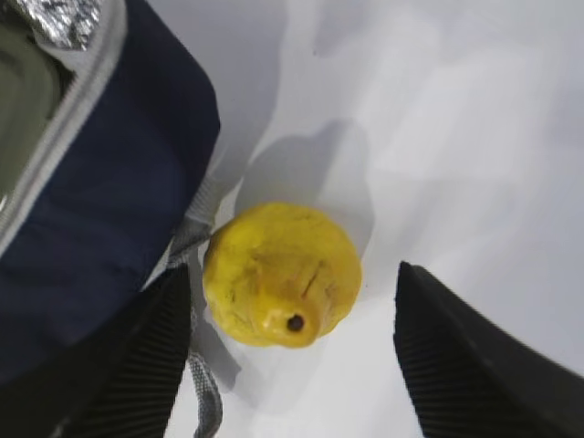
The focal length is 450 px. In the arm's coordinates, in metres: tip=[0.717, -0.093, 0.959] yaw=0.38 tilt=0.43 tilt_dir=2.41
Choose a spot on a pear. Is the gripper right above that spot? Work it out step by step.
Pear: pixel (281, 273)
Where the gripper would land: (326, 245)
Error right in the image ≈ -0.016 m
Error up in the image ≈ -0.009 m
Image right, in the arm's axes = (cos(yaw), sin(yaw)) = (cos(0.38), sin(0.38)) = (0.929, 0.371)
Image up, in the arm's axes = (-sin(yaw), cos(yaw)) = (-0.371, 0.929)
Move = error right × image right + error up × image up = -0.016 × (0.929, 0.371) + (-0.009) × (-0.371, 0.929) = (-0.012, -0.014) m
New position = tip + move = (0.717, -0.093) + (-0.012, -0.014) = (0.705, -0.107) m
Length of the move = √((-0.012)² + (-0.014)²) = 0.018 m
Lined up (within 0.02 m)? 0.018 < 0.02, so yes
